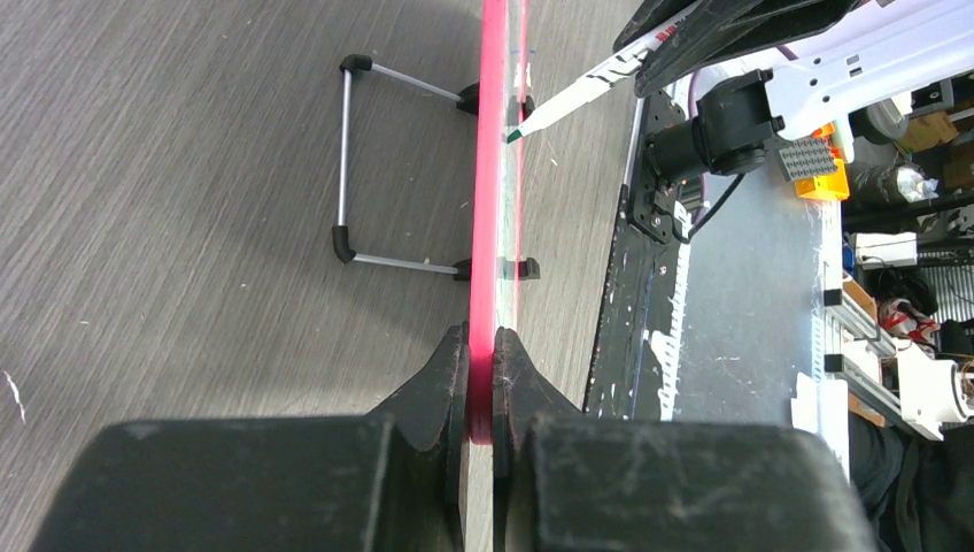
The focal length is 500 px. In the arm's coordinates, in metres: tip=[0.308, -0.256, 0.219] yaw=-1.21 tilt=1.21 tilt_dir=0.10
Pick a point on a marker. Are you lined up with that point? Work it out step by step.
Marker: at (624, 63)
Going straight down, the gripper lands at: (298, 374)
Offset right in the picture ≈ 0.054 m
Offset up in the picture ≈ 0.109 m
Picture right, in the arm's axes = (cos(yaw), sin(yaw)) = (cos(-1.21), sin(-1.21)) = (0.353, -0.936)
Picture up, in the arm's axes = (-sin(yaw), cos(yaw)) = (0.936, 0.353)
Move = offset right × picture right + offset up × picture up = 0.054 × (0.353, -0.936) + 0.109 × (0.936, 0.353) = (0.121, -0.012) m
New position = tip + move = (0.308, -0.256) + (0.121, -0.012) = (0.429, -0.268) m
Length of the move = √(0.121² + (-0.012)²) = 0.122 m
Lined up (within 0.02 m)? 0.122 ≥ 0.02, so no
